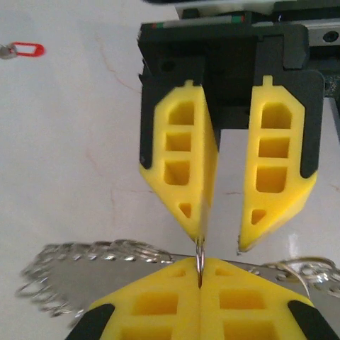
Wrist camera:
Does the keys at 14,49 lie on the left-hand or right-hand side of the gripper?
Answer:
left
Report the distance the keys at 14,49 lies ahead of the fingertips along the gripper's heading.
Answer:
around 0.326 m
